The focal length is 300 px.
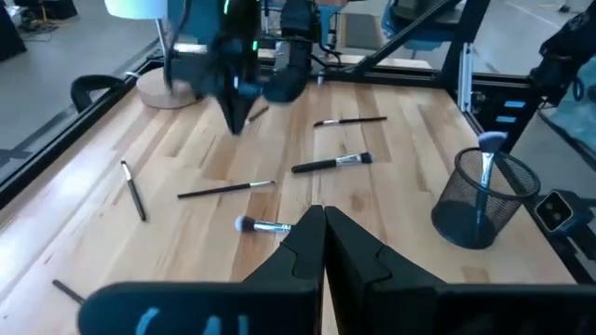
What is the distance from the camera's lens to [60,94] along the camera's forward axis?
90.95 inches

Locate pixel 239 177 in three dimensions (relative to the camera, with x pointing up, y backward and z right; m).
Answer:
(-0.010, -0.462, -0.092)

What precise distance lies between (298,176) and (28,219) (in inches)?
14.21

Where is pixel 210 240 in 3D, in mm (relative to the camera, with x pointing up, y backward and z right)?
(-87, -373, -111)

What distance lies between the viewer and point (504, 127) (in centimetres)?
76.2

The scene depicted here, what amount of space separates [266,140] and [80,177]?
29.0 centimetres

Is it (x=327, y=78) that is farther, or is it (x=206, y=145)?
(x=327, y=78)

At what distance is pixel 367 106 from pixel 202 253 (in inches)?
18.00

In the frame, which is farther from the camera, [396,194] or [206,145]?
[206,145]

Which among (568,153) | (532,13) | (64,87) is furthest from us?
(532,13)

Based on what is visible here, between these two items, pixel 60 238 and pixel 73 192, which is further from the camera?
pixel 73 192

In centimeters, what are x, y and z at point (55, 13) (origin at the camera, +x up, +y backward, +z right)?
(179.8, -341.6, -279.8)

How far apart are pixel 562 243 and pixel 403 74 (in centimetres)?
49.7

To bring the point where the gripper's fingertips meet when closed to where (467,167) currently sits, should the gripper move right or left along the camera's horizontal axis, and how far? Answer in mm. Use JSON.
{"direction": "right", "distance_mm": 194}

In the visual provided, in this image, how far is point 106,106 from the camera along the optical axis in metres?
0.588

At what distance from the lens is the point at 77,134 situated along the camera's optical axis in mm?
521

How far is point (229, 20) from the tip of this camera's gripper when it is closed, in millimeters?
289

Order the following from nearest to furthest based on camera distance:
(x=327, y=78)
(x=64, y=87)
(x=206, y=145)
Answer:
1. (x=206, y=145)
2. (x=327, y=78)
3. (x=64, y=87)

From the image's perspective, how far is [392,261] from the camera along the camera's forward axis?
6.7 cm

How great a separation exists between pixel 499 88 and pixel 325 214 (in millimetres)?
804

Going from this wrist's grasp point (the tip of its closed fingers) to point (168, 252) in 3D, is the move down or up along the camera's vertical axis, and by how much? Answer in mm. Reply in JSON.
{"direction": "down", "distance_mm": 78}

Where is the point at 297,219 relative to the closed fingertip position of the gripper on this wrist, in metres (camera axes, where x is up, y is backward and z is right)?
(-0.046, -0.296, -0.014)

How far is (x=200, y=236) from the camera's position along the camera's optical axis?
376 mm

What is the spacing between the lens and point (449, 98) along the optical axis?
2.288 feet

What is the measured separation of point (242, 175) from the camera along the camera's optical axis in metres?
0.466

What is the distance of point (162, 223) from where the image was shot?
15.30 inches

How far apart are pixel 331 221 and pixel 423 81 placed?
0.737 m
